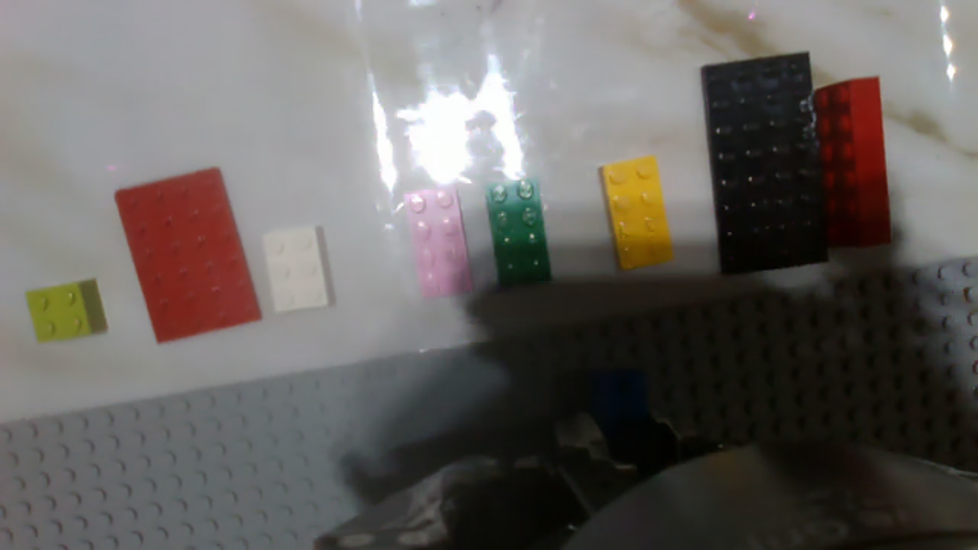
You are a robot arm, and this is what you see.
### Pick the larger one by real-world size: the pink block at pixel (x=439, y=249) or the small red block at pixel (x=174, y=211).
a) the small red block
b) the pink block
a

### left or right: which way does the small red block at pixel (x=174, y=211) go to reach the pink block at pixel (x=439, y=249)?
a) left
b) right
b

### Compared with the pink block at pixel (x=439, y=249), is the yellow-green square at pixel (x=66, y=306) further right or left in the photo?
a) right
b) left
b

